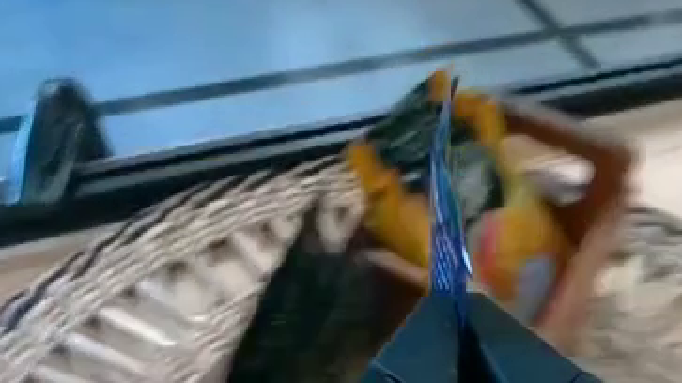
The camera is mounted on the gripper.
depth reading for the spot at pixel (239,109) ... 1.734 m
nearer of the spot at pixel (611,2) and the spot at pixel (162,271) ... the spot at pixel (162,271)
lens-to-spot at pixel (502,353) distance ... 0.077 m
